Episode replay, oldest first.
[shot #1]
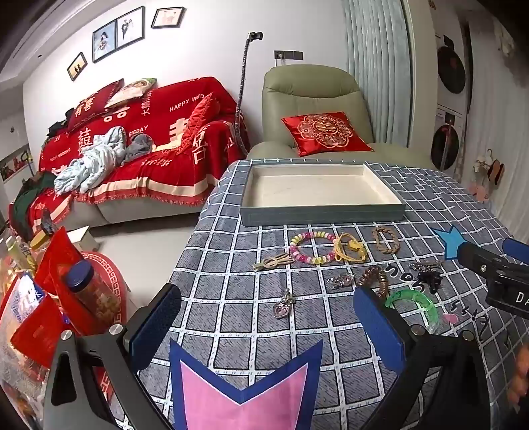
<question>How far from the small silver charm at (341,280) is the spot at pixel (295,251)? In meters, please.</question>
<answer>0.072 m</answer>
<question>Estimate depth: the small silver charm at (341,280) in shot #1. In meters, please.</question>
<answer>0.224 m</answer>
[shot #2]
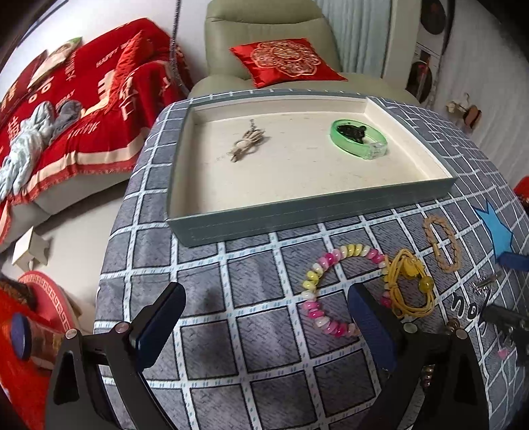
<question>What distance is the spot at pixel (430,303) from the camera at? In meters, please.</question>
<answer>0.108 m</answer>
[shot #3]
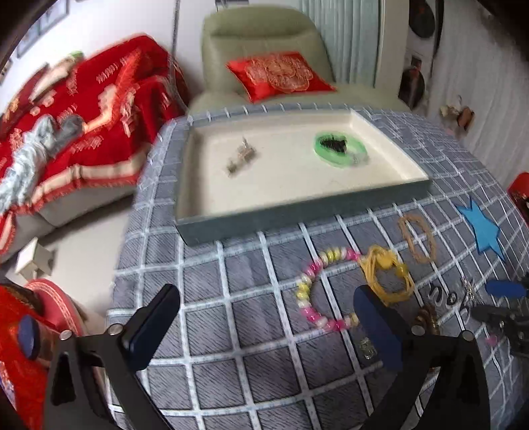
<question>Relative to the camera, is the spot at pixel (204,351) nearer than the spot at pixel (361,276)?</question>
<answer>Yes</answer>
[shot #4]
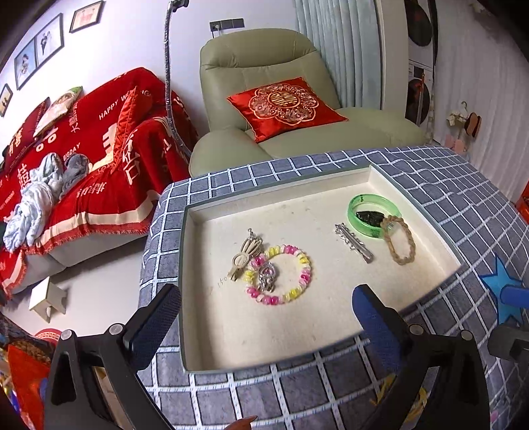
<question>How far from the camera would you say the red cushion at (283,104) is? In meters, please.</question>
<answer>0.790 m</answer>
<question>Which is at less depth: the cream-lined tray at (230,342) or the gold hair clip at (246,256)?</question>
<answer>The cream-lined tray</answer>
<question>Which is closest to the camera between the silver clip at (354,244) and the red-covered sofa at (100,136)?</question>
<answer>The silver clip</answer>
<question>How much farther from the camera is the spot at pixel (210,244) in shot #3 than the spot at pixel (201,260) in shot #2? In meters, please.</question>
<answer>0.036 m</answer>
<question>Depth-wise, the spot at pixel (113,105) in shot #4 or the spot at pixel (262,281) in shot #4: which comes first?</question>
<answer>The spot at pixel (262,281) in shot #4</answer>
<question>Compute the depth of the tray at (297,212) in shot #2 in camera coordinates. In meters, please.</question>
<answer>0.138 m</answer>
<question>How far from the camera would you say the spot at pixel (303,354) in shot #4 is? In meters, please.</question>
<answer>0.144 m</answer>
